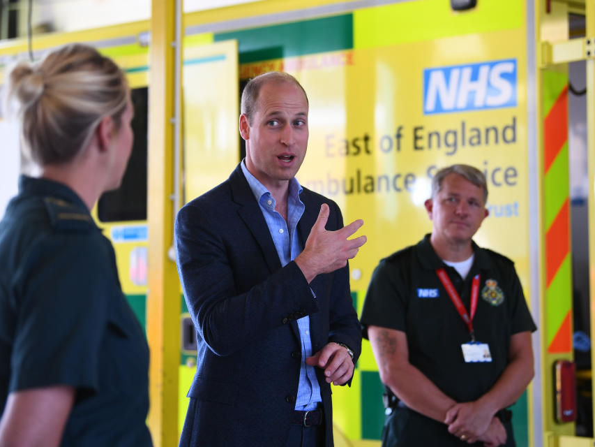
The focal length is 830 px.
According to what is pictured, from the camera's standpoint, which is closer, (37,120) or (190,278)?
(37,120)

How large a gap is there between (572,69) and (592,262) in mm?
2535

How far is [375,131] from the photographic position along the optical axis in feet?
10.8

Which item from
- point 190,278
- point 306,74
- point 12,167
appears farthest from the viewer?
point 12,167

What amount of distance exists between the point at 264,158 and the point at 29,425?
114 centimetres

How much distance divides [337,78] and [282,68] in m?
0.28

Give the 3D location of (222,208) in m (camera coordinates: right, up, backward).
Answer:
(-0.19, 0.04, -2.16)

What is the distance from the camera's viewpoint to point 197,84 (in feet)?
12.3

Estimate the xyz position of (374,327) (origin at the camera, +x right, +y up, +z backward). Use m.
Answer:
(0.27, -0.36, -2.88)

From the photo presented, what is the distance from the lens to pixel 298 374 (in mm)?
2135

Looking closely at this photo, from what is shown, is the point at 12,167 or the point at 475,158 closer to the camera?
the point at 475,158

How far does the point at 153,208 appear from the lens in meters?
3.68

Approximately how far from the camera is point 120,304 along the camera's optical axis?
1420 mm

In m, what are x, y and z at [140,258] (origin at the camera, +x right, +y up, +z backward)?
(-0.73, -0.16, -3.83)

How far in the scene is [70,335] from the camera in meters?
1.27

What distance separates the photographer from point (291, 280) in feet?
6.39

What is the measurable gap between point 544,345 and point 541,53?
3.39ft

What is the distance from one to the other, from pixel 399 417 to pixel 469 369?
0.30 m

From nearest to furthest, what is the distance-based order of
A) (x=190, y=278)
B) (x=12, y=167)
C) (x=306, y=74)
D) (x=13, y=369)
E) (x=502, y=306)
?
(x=13, y=369) → (x=190, y=278) → (x=502, y=306) → (x=306, y=74) → (x=12, y=167)

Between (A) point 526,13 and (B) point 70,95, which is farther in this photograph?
(A) point 526,13

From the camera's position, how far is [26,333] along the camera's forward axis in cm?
126

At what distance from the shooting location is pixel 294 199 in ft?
7.56

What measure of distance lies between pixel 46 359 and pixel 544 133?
2.19 metres
